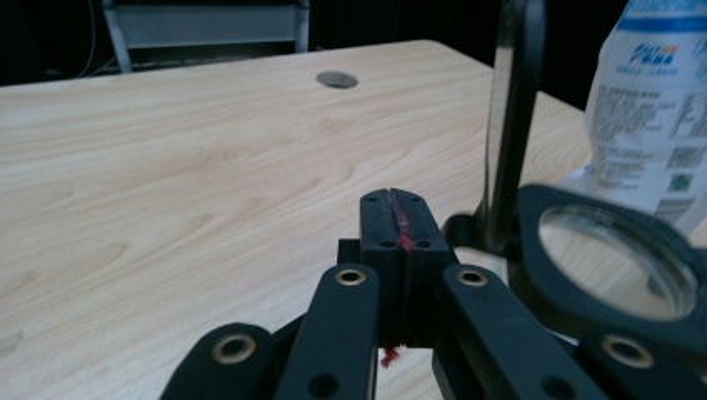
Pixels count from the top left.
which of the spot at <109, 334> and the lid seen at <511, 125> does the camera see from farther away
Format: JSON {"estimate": "spot at <109, 334>"}
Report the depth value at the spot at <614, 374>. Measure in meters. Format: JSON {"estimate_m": 0.051}
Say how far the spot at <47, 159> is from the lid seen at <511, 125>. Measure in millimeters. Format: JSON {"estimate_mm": 306}
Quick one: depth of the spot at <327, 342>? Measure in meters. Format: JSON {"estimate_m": 0.055}
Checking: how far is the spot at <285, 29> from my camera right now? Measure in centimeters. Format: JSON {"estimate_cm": 158.9}
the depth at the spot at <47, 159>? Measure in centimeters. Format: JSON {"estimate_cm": 25.5}
